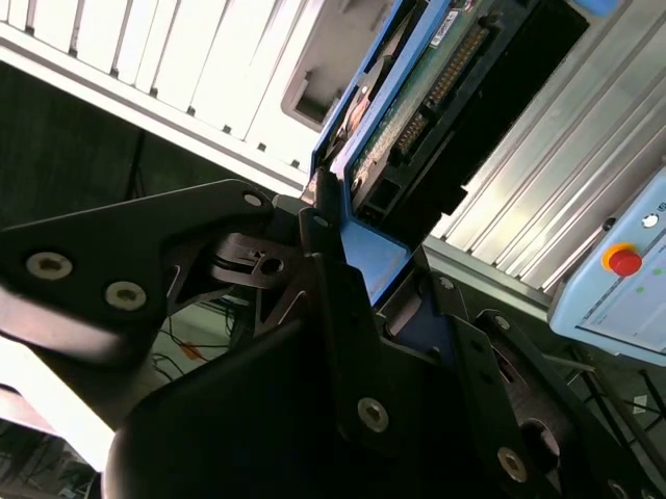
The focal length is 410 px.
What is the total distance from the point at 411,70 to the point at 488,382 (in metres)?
0.099

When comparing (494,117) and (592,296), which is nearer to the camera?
(494,117)

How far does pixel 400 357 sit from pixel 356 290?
0.017 meters

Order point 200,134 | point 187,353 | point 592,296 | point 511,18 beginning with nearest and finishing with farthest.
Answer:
point 511,18
point 200,134
point 592,296
point 187,353

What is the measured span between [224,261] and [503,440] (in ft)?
0.246

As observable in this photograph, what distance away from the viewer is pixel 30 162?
1.283 m

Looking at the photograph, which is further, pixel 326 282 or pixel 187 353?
pixel 187 353

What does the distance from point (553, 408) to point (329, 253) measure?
6.7 cm

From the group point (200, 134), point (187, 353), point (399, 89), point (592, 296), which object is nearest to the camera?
point (399, 89)

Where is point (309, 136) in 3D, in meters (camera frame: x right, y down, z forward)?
(-0.023, -0.117, 0.435)

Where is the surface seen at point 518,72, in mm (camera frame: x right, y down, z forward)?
(49, -46, 107)

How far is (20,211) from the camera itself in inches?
53.92

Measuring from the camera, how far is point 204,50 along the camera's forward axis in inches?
15.45

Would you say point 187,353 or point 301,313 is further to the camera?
point 187,353

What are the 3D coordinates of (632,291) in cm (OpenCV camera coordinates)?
(36.3, 5.4, 49.2)

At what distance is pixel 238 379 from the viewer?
6.8 cm

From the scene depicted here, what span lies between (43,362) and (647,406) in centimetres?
225.5

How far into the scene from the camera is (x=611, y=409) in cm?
153.0

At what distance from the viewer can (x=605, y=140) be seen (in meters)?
0.433

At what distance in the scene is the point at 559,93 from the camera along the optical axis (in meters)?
0.408

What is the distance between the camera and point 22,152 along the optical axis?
1.267m

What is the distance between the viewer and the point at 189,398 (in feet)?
0.201

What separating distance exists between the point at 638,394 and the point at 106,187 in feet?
7.462
